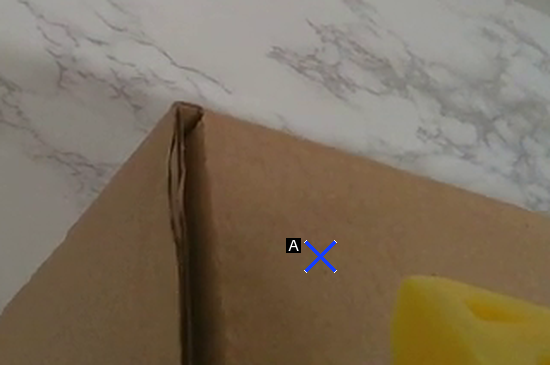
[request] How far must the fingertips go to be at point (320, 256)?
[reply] Approximately 3.1 centimetres.
